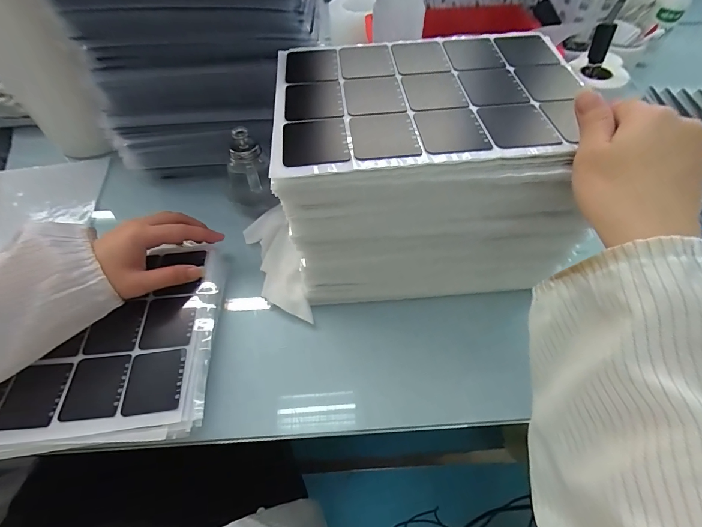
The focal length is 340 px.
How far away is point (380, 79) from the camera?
0.309m

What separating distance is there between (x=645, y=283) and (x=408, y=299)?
0.743 ft

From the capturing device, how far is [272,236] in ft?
1.398

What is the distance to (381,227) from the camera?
11.41 inches

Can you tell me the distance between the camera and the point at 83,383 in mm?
313

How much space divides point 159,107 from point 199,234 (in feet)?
0.596

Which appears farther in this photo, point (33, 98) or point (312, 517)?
point (33, 98)

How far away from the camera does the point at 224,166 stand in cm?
48.1

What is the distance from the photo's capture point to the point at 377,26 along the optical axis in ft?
1.322

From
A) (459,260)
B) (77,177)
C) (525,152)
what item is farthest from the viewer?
(77,177)

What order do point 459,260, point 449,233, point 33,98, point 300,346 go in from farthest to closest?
point 33,98
point 300,346
point 459,260
point 449,233

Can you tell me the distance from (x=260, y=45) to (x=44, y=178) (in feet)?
1.371

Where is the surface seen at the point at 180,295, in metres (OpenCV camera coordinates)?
(-0.178, 0.034, 0.360)

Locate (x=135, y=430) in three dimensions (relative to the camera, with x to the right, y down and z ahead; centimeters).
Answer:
(-18.1, 14.0, 29.0)

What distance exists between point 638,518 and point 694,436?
0.050 metres

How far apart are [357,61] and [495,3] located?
0.477 m

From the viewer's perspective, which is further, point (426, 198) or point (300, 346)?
point (300, 346)

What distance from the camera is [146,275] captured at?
33.6cm

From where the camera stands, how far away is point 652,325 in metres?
0.170

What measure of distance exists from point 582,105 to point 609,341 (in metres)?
0.163

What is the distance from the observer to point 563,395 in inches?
8.59

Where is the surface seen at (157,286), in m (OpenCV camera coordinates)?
(-0.193, 0.022, 0.343)
